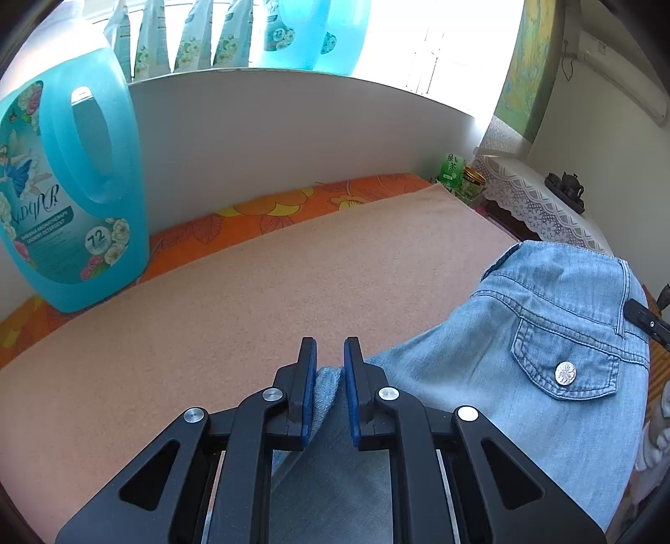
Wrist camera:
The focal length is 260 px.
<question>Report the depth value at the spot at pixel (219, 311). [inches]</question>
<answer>The depth is 7.9 inches.</answer>
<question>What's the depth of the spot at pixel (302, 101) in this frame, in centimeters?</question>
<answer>Looks like 27.8 centimeters.</answer>
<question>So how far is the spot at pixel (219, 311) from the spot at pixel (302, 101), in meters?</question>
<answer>About 0.274 meters.</answer>
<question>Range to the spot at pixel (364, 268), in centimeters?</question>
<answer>Its depth is about 27.4 centimeters.</answer>
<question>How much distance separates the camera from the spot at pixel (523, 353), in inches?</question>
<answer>5.9 inches from the camera.</answer>
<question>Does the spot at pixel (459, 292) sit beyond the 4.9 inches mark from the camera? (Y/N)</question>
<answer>Y.</answer>
